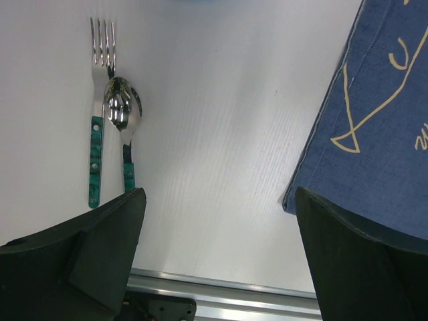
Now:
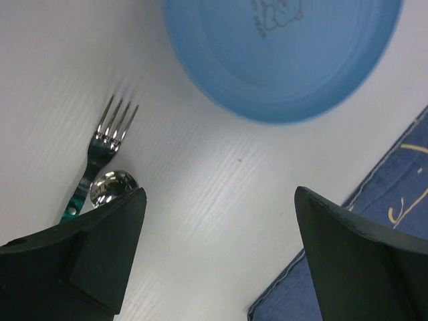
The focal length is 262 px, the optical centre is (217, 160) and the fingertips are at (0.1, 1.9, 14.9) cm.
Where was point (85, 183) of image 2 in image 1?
[98, 105]
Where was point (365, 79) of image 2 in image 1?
out of view
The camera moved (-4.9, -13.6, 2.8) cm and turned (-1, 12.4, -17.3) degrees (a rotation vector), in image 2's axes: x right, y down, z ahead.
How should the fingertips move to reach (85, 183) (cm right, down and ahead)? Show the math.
In image 1: (98, 105)
Lens distortion: small
With the camera's turn undone = (98, 105) rotated by (1, -12.4, 17.3) degrees = (48, 46)
Parallax in y = 46 - 183 = -137 px
Pixels from centre = 46 - 160 = -114 px
Depth = (focal length * move down - pixels from centre * move ahead) / parallax = (262 * (-13.6) - (-114) * 2.8) / (-137) = (-3563.2 - (-319.2)) / (-137) = -3244 / (-137) = 23.7 cm
Right of the camera = (x - centre x) * depth / focal length = (85 - 217) * 23.7 / 262 = -11.9 cm
Down from the camera = (y - centre y) * depth / focal length = (183 - 160) * 23.7 / 262 = 2.1 cm
From the fingertips = (right, down, depth) - fingertips = (-11.9, 2.1, 23.7) - (0.1, 1.9, 14.9) = (-12.0, 0.2, 8.8) cm
Between the fingers? no
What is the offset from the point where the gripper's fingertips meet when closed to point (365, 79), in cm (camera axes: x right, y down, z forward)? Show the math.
In image 1: out of view, so can't triangulate
Depth by eye ~ 23.6 cm
Right of the camera ~ 13.5 cm
Down from the camera ~ -7.4 cm
From the fingertips = (right, down, depth) - fingertips = (13.5, -7.4, 23.6) - (0.1, 1.9, 14.9) = (13.4, -9.3, 8.7) cm
Between the fingers? no
